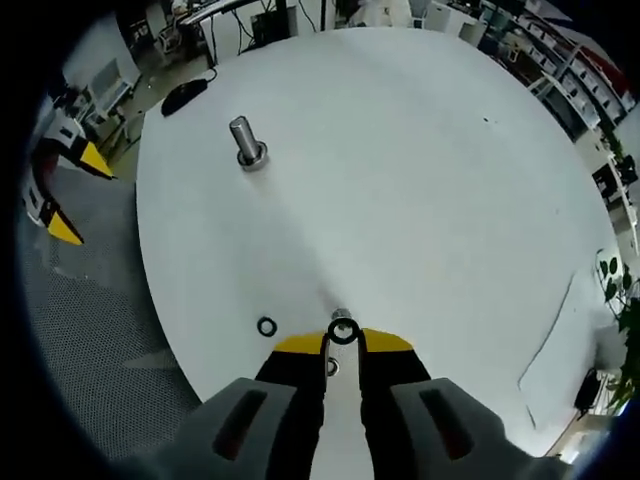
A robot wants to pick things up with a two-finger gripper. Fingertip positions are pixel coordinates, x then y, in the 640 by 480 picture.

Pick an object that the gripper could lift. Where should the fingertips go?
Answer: [[221, 154], [273, 130]]

